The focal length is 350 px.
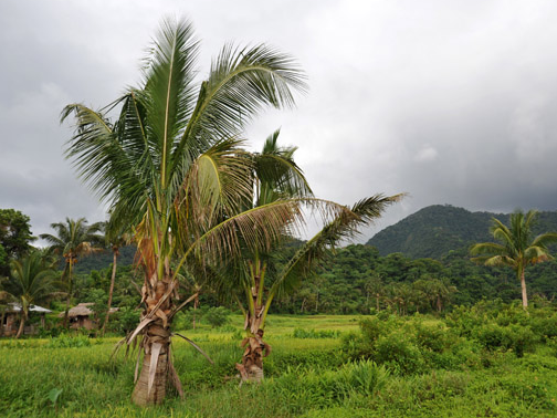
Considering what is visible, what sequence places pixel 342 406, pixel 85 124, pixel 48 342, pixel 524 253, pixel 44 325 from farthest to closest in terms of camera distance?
1. pixel 44 325
2. pixel 524 253
3. pixel 48 342
4. pixel 85 124
5. pixel 342 406

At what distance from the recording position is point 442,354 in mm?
7999

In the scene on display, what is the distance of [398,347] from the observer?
24.1 feet

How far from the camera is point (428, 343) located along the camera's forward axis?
858 centimetres

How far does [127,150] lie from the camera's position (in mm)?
6346

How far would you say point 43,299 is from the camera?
2401 centimetres

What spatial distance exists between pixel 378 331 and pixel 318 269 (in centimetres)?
230

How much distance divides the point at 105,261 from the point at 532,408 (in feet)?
224

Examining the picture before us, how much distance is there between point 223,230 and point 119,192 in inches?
78.8

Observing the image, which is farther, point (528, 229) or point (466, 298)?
point (466, 298)

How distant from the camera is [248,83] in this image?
595 centimetres

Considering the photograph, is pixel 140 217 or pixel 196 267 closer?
pixel 140 217

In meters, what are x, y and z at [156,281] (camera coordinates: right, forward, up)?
(-1.93, 5.54, -1.14)

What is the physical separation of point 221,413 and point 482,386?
411 cm

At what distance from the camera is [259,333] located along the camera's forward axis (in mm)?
7298

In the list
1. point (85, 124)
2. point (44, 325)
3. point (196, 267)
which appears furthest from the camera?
point (44, 325)

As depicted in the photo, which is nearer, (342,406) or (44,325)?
(342,406)

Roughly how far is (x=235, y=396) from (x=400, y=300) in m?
42.0

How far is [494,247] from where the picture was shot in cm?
1876

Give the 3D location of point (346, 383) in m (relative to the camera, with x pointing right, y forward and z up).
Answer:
(1.12, 5.68, -2.86)

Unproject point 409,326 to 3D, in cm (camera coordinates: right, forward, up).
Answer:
(334, 877, -300)

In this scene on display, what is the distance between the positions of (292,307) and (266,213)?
42.0 metres

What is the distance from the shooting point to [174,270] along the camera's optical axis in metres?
5.84
